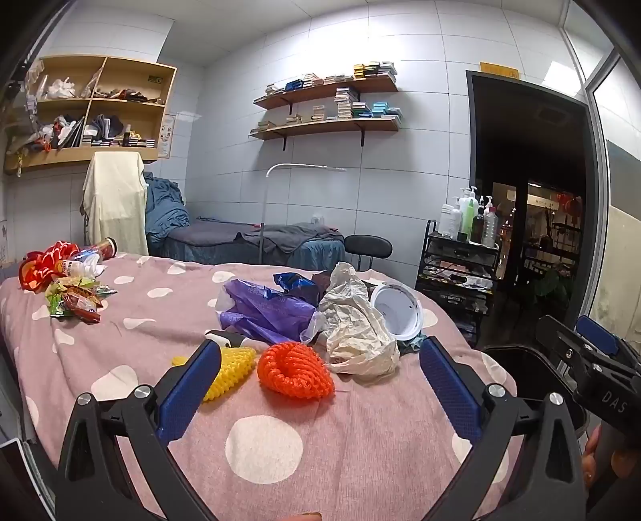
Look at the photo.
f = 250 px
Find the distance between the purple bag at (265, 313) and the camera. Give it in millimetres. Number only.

330

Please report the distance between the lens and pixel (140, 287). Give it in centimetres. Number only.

53.0

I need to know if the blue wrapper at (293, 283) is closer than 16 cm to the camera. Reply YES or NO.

NO.

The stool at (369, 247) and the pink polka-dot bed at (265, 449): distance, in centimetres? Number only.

143.1

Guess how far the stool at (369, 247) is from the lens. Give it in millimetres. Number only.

1516

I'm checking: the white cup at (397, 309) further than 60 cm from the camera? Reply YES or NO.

NO.

